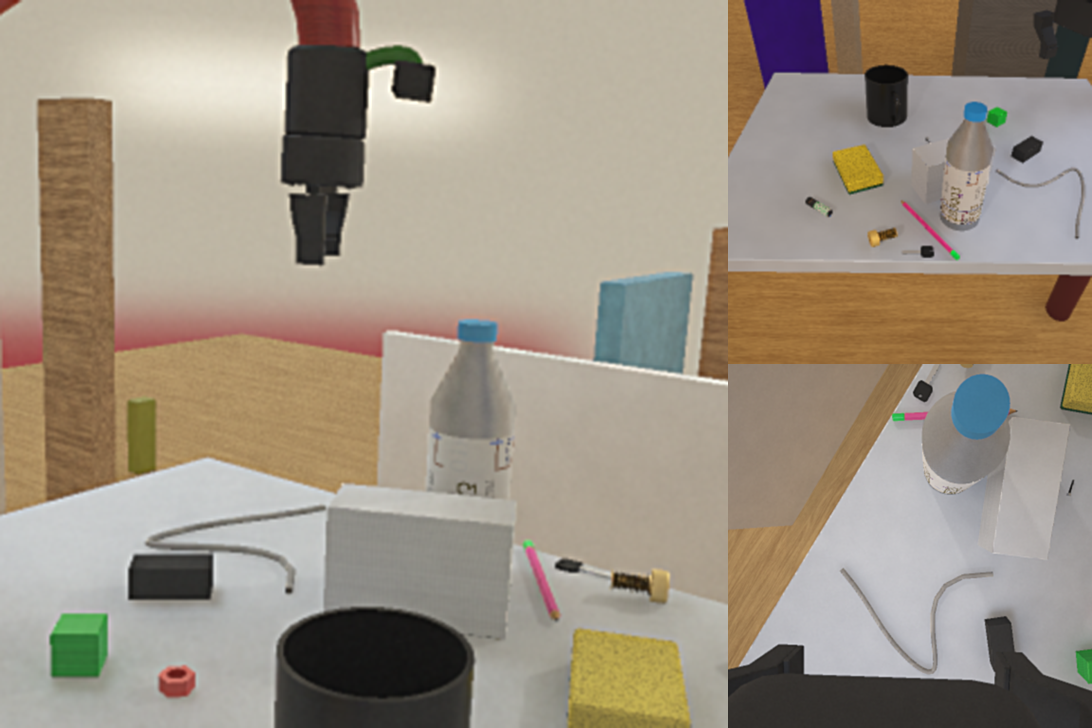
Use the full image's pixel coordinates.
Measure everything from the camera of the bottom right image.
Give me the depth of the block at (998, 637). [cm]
34.9
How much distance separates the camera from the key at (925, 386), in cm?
34.5
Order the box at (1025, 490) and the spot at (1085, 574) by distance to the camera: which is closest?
box at (1025, 490)
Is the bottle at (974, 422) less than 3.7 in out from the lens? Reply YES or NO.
NO
